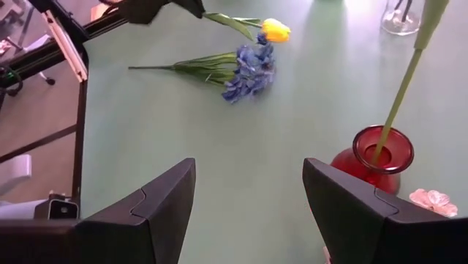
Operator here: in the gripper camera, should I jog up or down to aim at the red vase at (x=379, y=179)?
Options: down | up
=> down
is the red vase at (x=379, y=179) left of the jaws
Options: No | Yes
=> No
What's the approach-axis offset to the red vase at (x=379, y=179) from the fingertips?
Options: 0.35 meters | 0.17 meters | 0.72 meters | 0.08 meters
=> 0.08 meters
